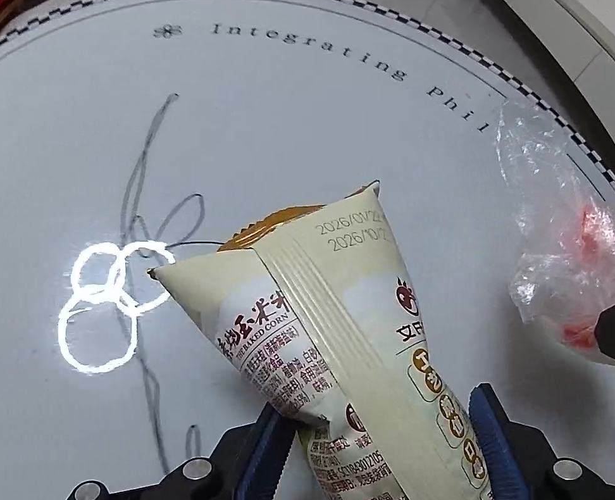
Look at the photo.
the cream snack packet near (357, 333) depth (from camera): 8.3 centimetres
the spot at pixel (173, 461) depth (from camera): 12.6 centimetres
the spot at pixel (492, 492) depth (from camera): 7.1 centimetres
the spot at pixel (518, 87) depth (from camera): 32.8 centimetres
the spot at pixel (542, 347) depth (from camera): 17.7 centimetres
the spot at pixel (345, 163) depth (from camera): 22.0 centimetres
